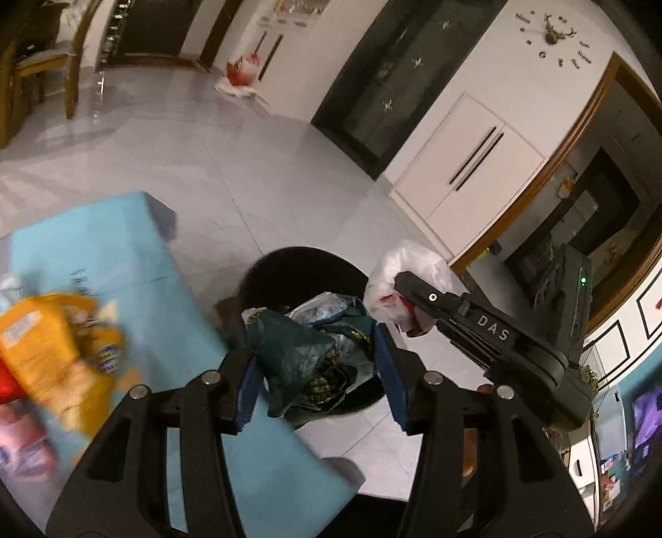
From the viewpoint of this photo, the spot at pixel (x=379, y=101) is 1.91 meters away.
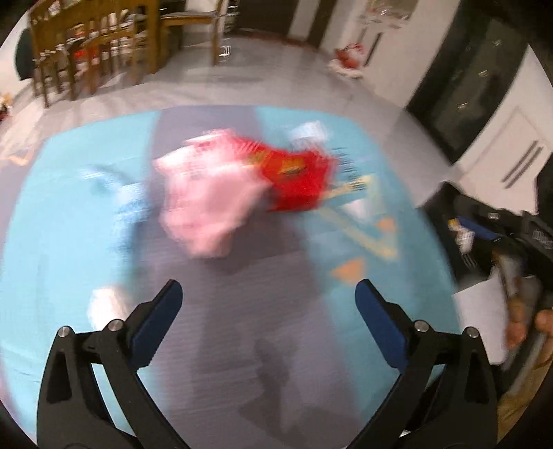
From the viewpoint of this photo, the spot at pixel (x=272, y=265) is 0.20 meters away.
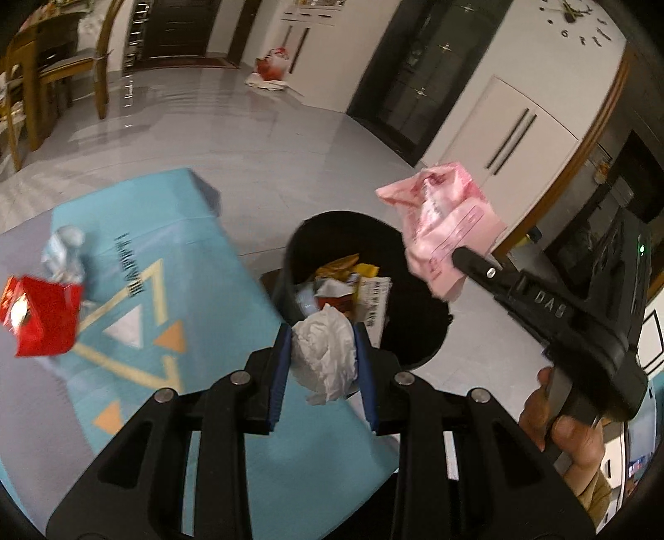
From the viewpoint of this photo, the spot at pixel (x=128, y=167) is 0.74 meters away.
